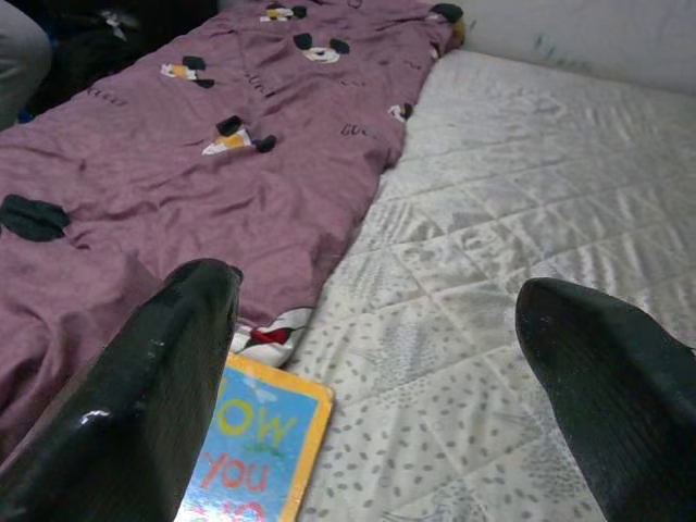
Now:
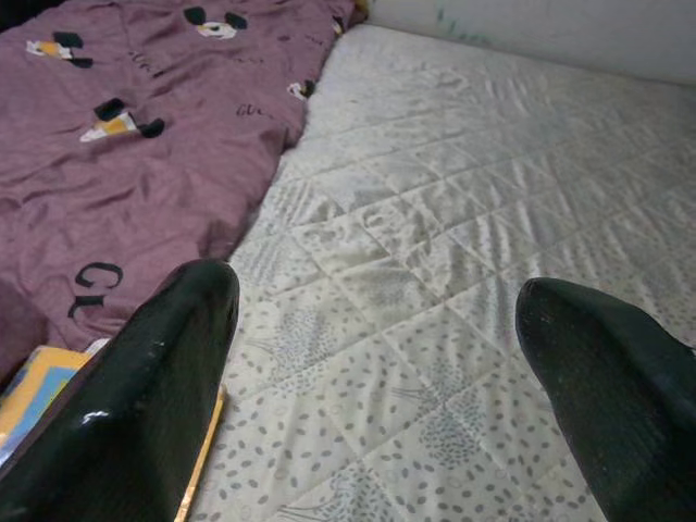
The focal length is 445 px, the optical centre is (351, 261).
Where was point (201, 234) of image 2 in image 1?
[313, 245]
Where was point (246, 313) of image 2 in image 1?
[350, 323]
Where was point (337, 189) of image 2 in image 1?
[436, 210]
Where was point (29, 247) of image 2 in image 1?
[165, 246]
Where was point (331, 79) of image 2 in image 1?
[428, 103]
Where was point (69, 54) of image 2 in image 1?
[194, 76]
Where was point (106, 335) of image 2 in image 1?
hidden
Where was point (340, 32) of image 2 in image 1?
[437, 57]
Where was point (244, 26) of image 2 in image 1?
[346, 51]
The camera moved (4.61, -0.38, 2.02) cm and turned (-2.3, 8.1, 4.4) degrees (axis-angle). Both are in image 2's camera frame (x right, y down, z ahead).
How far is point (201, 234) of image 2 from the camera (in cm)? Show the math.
In image 1: (313, 245)
Lens distortion: small
With the camera's turn undone = (313, 245) rotated by (2.3, -8.1, -4.4) degrees = (246, 232)
Disparity in x = 246 - 201 = 45 px
Pixels from centre = 246 - 351 = -105 px
Depth = (focal length * move right - pixels from centre * move ahead) / disparity = (445 * 4.61 - (-105) * 2.02) / 45 = (2051.45 - (-212.1)) / 45 = 2263.55 / 45 = 50.3 cm
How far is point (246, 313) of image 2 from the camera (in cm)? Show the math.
In image 1: (350, 323)
Lens distortion: small
With the camera's turn undone = (350, 323) rotated by (2.3, -8.1, -4.4) degrees = (291, 308)
Disparity in x = 291 - 246 = 45 px
Pixels from centre = 291 - 351 = -60 px
Depth = (focal length * move right - pixels from centre * move ahead) / disparity = (445 * 4.61 - (-60) * 2.02) / 45 = (2051.45 - (-121.2)) / 45 = 2172.65 / 45 = 48.3 cm
